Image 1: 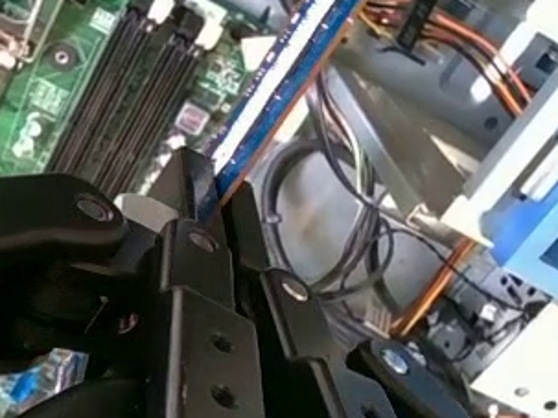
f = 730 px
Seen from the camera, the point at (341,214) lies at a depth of 35.3 centimetres.
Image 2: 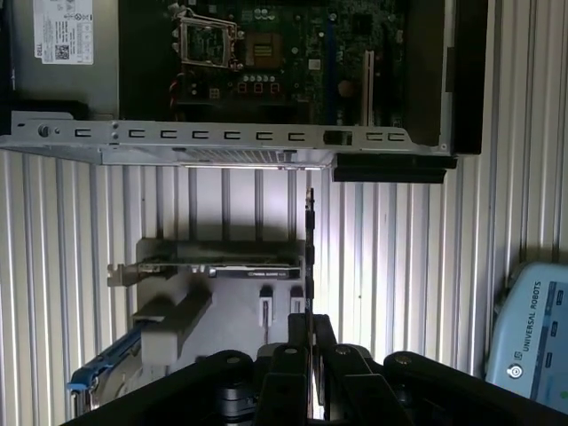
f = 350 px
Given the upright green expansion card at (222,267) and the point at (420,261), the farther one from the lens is the point at (420,261).
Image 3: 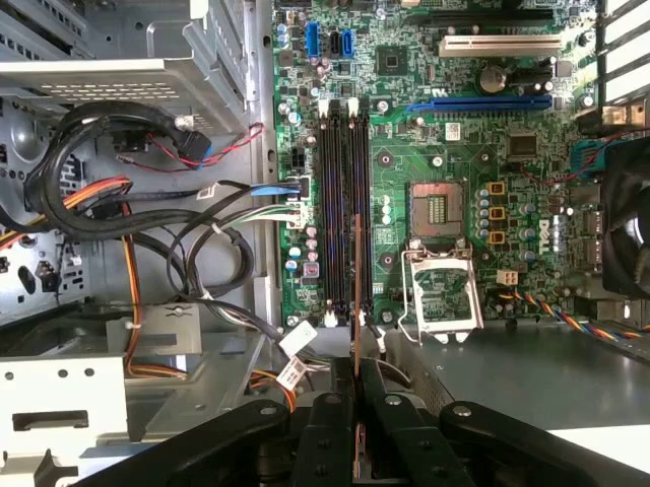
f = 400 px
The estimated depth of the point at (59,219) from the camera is 19.6 centimetres.
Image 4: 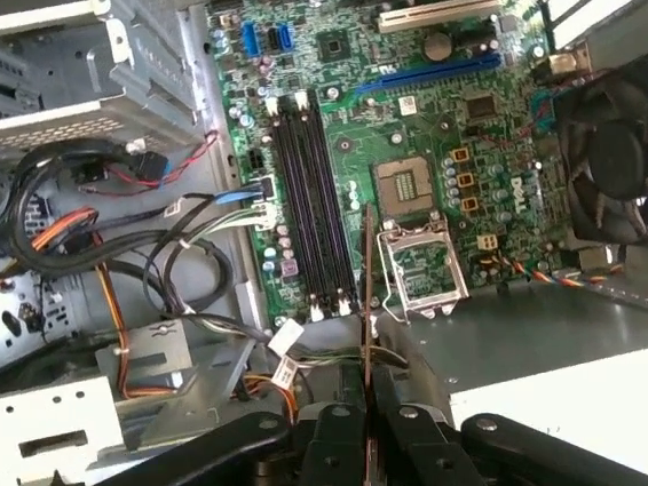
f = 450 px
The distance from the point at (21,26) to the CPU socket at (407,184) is 24.2 centimetres.
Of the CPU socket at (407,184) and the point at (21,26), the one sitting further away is the CPU socket at (407,184).
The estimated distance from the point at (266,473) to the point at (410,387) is 26.2 centimetres.
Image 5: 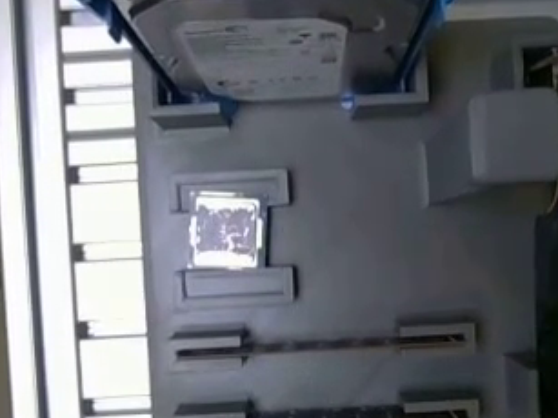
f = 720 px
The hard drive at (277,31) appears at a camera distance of 25.2 centimetres.
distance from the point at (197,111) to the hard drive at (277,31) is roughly 8.3 centimetres
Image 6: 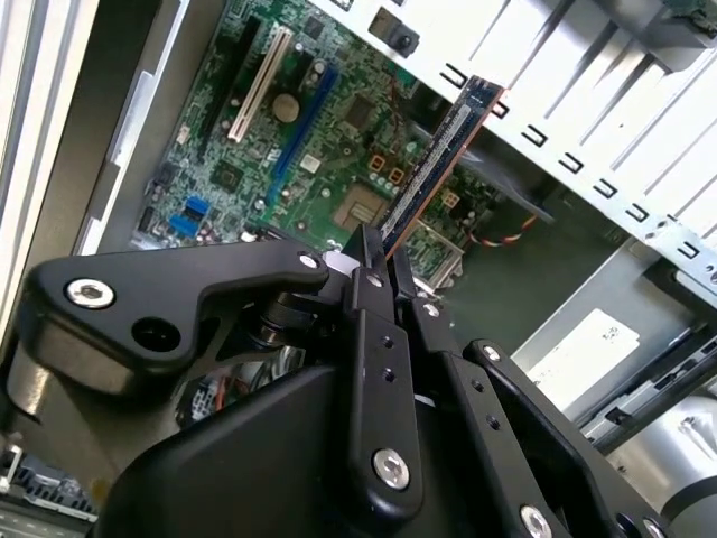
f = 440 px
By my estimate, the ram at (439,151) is 13.5 centimetres from the camera.
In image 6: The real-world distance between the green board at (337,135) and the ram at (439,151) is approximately 22.6 centimetres.
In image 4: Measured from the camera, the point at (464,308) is 32.7 centimetres away.
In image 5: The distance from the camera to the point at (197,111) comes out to 32.4 centimetres.
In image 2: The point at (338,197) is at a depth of 41.0 centimetres.
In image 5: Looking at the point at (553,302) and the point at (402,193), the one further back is the point at (402,193).
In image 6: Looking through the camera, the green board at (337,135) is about 34.7 centimetres away.
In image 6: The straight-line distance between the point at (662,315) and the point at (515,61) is 20.5 centimetres.
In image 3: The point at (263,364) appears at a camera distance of 30.9 centimetres.
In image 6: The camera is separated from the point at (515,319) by 28.4 centimetres.
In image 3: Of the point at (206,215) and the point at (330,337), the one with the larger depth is the point at (330,337).
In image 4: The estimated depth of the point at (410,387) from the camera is 34.2 centimetres.
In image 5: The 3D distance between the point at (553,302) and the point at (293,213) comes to 12.9 centimetres.
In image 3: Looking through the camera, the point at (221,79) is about 20.8 centimetres away.
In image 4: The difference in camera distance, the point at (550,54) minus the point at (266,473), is 23.0 centimetres.
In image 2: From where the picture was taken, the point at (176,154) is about 29.2 centimetres away.
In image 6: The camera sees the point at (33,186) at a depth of 36.8 centimetres.
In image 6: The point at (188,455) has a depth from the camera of 5.8 centimetres.
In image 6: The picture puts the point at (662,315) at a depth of 25.4 centimetres.
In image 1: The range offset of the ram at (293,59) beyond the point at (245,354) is 5.4 centimetres.
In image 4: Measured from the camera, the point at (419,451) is 9.1 centimetres away.
